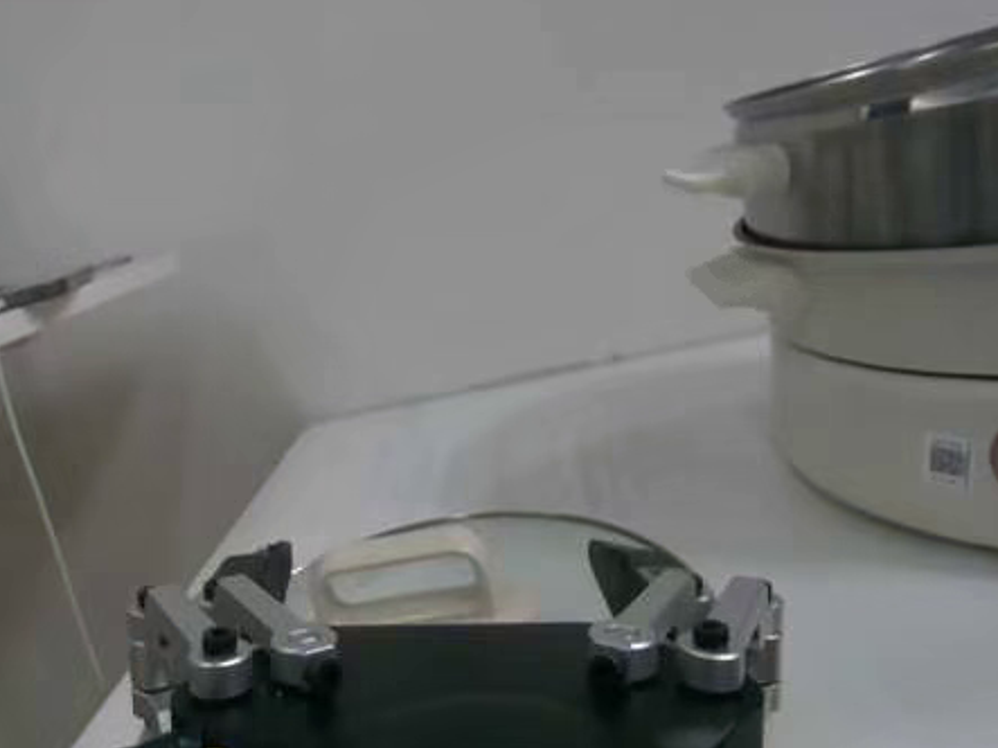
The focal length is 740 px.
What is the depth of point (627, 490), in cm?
48.1
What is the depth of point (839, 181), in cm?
32.5
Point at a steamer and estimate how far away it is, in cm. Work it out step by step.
Location: (938, 363)
Edge pixels: (892, 57), (892, 523)
Size in the image = 523 − 57 = 466 px
Actual size ≈ 21.3 cm
Depth = focal length × actual size ÷ size in the image = 740 × 21.3 ÷ 466 = 33.8 cm
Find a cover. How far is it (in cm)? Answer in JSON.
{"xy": [442, 550], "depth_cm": 34.2}
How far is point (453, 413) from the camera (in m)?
0.702
